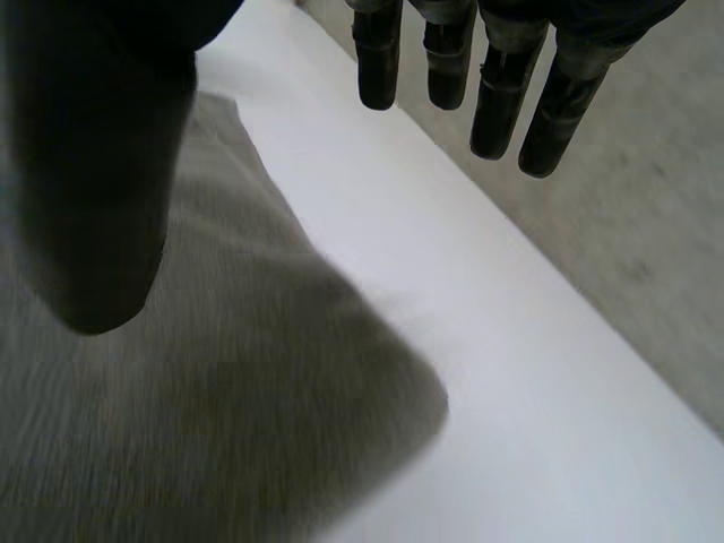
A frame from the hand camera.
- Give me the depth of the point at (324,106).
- Estimated at 59.1 cm.
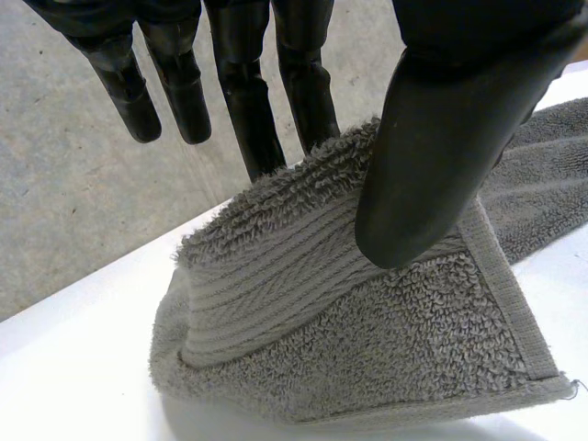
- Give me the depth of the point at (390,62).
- Estimated at 87.6 cm.
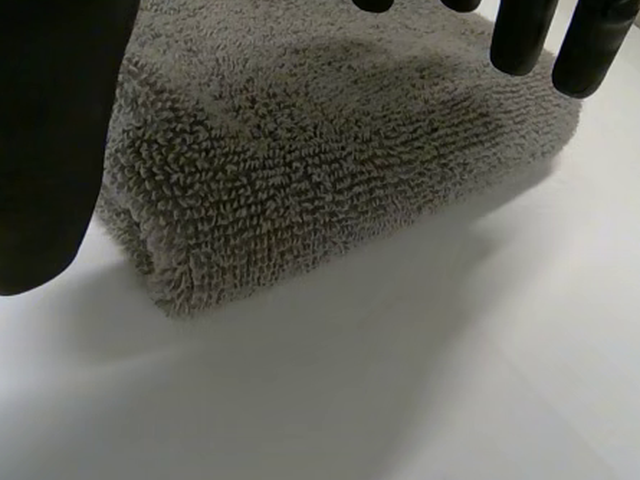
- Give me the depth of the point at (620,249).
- Estimated at 23.3 cm.
